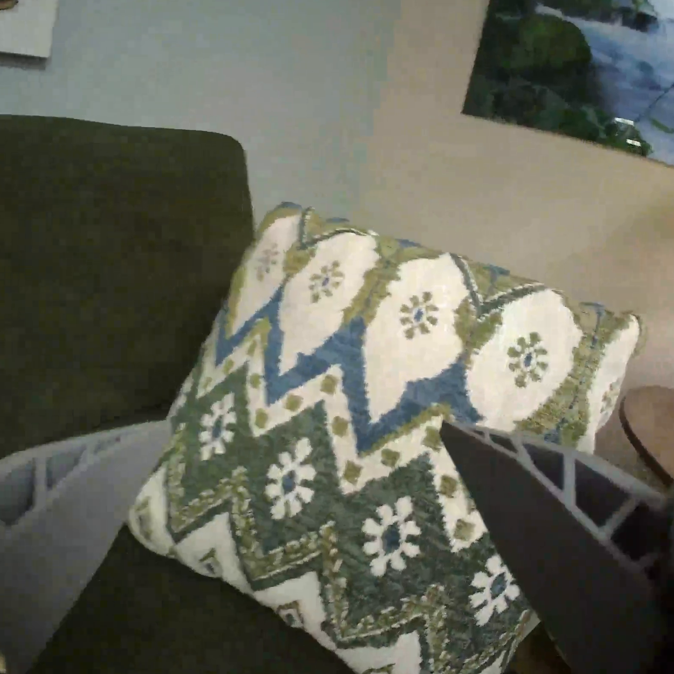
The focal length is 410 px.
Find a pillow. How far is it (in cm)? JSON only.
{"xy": [307, 485], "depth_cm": 31.0}
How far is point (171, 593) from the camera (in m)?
0.38
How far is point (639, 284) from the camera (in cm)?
113.0
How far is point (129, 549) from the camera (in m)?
0.42
